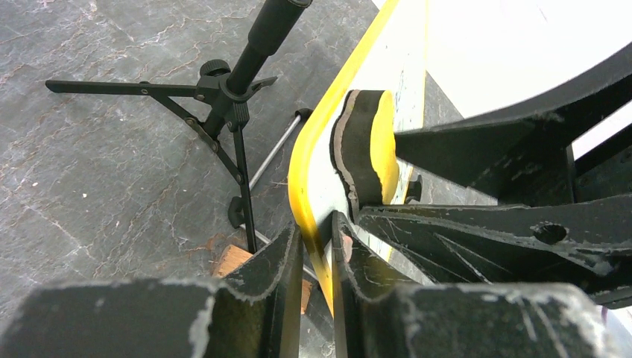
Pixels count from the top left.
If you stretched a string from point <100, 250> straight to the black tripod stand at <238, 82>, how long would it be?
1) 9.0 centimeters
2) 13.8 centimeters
2
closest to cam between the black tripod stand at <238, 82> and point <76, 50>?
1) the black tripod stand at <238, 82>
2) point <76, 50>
1
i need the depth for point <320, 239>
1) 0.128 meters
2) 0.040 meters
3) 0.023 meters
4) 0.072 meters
1
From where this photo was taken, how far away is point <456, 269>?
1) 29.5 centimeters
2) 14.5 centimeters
2
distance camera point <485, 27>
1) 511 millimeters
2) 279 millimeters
1
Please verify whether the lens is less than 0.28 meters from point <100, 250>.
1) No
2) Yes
2
